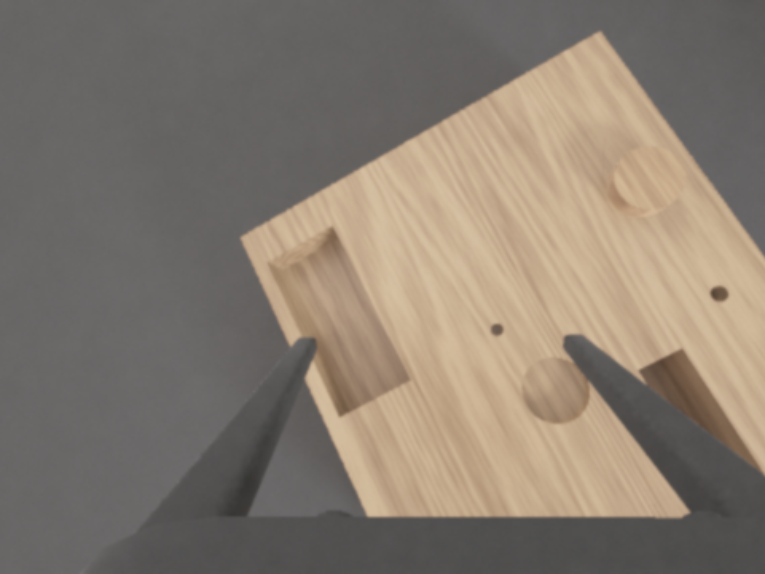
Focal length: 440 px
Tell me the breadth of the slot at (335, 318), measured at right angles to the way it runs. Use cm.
3.6
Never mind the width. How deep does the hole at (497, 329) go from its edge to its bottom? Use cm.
0.6
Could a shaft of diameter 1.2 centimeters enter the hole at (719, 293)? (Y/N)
N
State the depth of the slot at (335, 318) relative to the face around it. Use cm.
1.9
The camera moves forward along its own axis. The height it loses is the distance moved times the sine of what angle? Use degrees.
77
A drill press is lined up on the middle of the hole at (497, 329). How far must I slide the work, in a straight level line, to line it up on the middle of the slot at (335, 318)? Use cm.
7.2
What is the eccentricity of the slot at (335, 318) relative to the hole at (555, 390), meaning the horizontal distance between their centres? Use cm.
9.9
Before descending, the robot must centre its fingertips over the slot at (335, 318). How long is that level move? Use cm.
5.2
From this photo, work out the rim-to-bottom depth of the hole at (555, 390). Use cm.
0.6
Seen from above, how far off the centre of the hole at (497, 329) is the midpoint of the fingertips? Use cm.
2.2
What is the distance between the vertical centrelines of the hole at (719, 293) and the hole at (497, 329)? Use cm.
8.8
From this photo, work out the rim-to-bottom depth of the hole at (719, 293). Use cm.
1.0
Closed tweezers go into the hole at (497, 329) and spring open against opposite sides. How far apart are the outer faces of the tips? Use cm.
0.6
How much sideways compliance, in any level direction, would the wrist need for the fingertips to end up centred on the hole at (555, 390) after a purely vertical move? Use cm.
4.8
